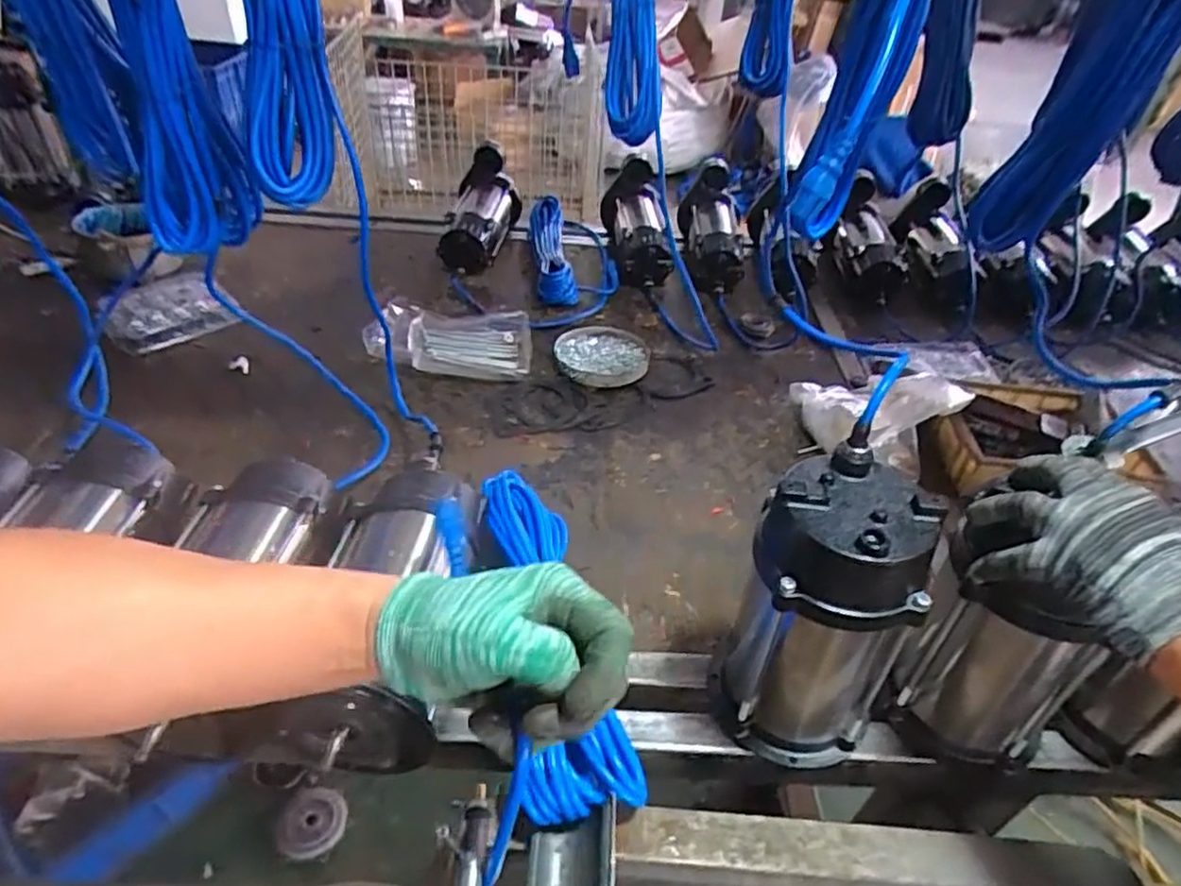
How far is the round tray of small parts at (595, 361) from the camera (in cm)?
106.0
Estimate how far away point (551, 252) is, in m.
1.26
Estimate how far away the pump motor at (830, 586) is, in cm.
56.6
